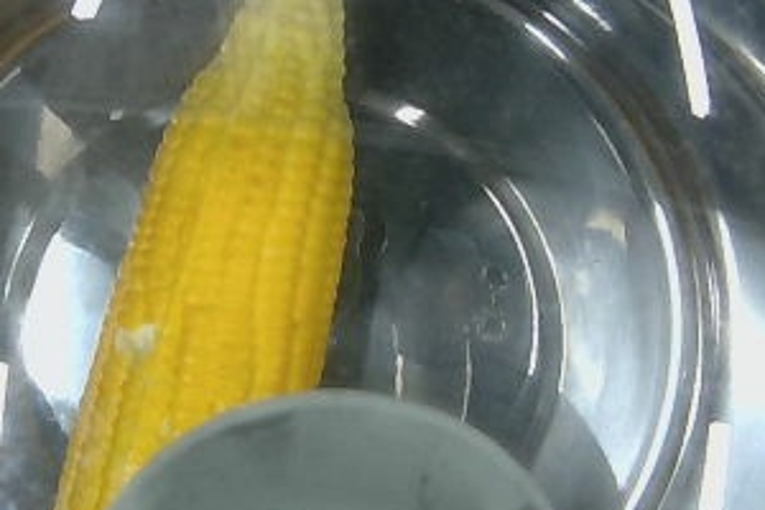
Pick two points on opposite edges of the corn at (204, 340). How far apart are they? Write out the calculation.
True span ≈ 4.5 cm
Opposite edges: (107, 311), (319, 376)
Span in the image = √((319 − 107)² + (376 − 311)²) = 222 px
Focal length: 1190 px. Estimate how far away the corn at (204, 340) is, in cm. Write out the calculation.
Distance from the camera = focal length × true span ÷ span in the image = 1190 × 4.5 ÷ 222 = 24.1 cm
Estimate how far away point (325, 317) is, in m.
0.242
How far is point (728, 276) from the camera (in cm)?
25.1
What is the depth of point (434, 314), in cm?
28.7
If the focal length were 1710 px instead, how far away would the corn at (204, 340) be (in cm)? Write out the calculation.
Distance from the camera = focal length × true span ÷ span in the image = 1710 × 4.5 ÷ 222 = 34.7 cm
